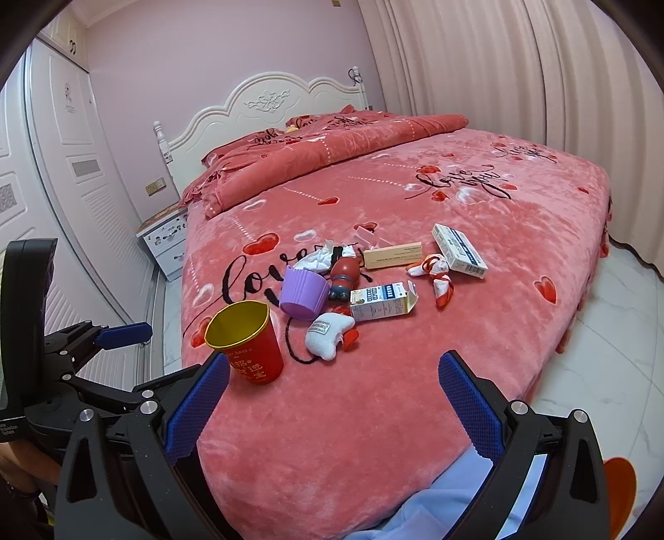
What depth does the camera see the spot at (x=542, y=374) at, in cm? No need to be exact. About 25 centimetres from the camera.
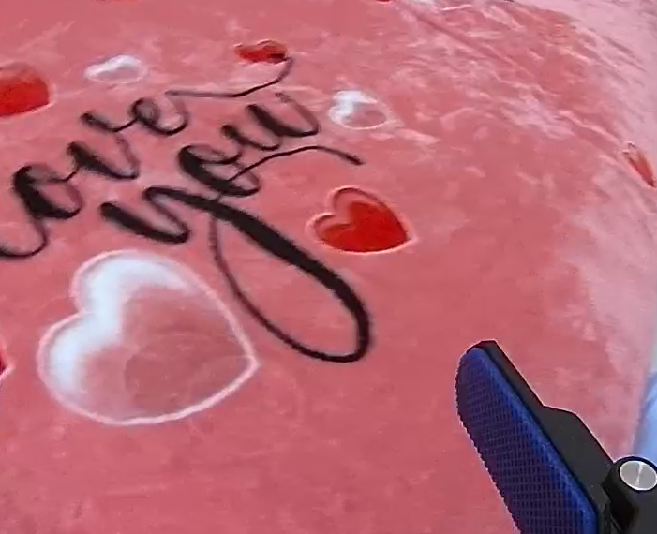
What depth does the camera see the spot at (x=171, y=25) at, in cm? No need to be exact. About 50 centimetres from the camera.
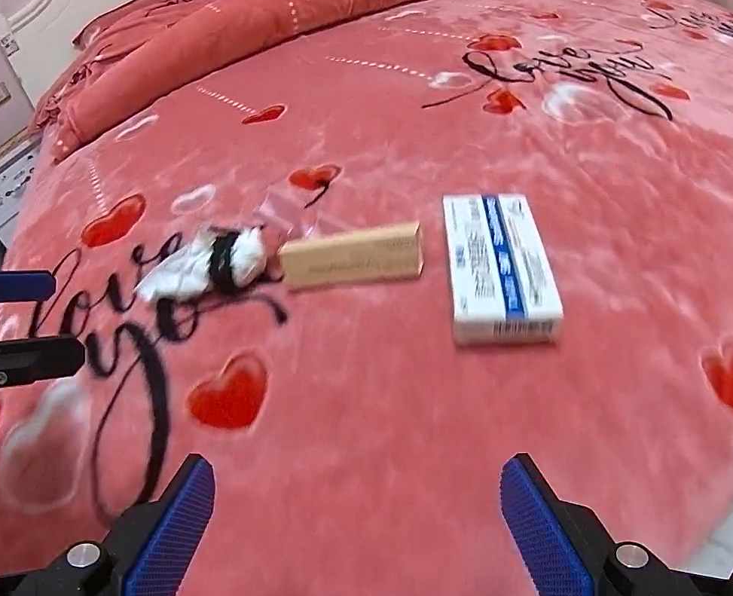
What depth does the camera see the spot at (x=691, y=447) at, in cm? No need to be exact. About 19 centimetres from the camera.
